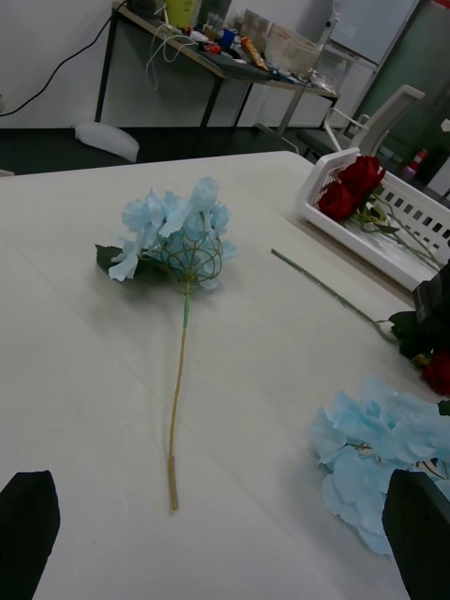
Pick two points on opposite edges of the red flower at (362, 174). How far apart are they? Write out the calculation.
Physical size ≈ 6.7 cm
Edge pixels: (353, 164), (375, 188)
Size in the image = √((375 - 353)² + (188 - 164)²) = 33 px
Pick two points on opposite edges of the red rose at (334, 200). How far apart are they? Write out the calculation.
Physical size ≈ 6.6 cm
Edge pixels: (325, 192), (350, 214)
Size in the image = √((350 - 325)² + (214 - 192)²) = 33 px
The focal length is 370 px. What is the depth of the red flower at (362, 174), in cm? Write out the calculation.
Distance = focal length · physical size / size in the image = 370 · 6.7 / 33 = 75.1 cm
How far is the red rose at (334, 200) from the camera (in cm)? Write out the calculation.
Distance = focal length · physical size / size in the image = 370 · 6.6 / 33 = 74.0 cm
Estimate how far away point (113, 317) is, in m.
0.371
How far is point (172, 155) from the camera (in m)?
2.561
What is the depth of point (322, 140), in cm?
248.3
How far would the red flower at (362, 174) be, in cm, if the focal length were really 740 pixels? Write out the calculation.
Distance = focal length · physical size / size in the image = 740 · 6.7 / 33 = 150.2 cm
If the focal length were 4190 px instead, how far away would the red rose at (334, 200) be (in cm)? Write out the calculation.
Distance = focal length · physical size / size in the image = 4190 · 6.6 / 33 = 838.0 cm
